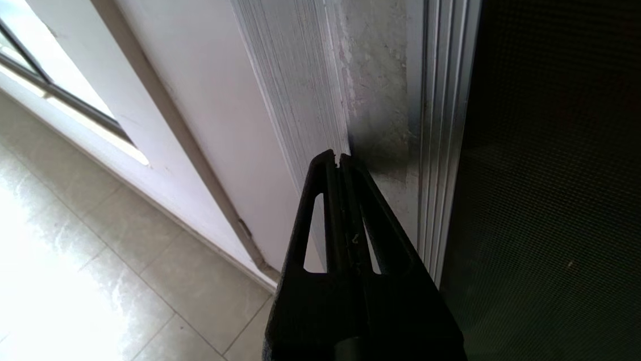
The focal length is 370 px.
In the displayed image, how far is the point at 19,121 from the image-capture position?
8.844 ft

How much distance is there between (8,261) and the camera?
188.0 cm

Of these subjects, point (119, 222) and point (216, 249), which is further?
point (119, 222)

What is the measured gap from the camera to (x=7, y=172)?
7.689 ft

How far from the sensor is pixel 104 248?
180.4cm

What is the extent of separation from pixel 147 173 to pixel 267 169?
0.923m

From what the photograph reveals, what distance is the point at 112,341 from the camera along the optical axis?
148.5 centimetres

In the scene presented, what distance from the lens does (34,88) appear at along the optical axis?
1930 mm

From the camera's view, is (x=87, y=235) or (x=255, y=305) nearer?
(x=255, y=305)

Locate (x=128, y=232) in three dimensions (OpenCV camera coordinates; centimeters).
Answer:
(-97.0, 26.3, 183.4)

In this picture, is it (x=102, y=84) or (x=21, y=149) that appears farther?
(x=21, y=149)

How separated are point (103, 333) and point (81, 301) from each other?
229mm

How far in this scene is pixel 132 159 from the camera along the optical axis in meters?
1.421

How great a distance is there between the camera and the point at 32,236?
76.92 inches

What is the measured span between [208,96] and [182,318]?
114.9 centimetres

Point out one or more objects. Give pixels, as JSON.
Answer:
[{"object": "dark tinted glass door", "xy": [564, 167]}, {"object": "fire hydrant cabinet", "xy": [376, 82]}]

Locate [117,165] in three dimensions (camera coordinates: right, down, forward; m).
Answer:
(-1.021, -0.075, 1.820)

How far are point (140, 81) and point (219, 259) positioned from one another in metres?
1.043
